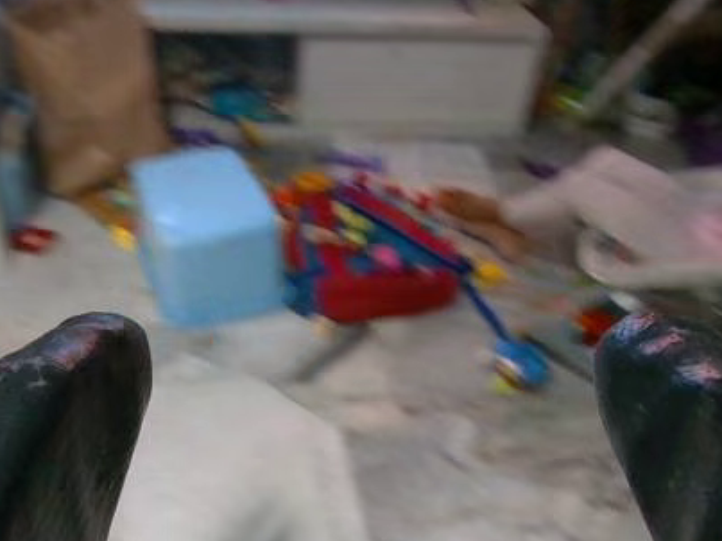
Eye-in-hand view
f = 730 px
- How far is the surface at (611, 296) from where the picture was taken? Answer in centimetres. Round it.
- 117 cm
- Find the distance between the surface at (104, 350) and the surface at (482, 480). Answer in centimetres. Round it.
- 99 cm
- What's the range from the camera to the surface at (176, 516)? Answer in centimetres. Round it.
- 92 cm
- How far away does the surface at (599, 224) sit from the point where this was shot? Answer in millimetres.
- 1163 mm
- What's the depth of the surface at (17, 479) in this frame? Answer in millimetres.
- 60 mm
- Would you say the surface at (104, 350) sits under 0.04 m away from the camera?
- No
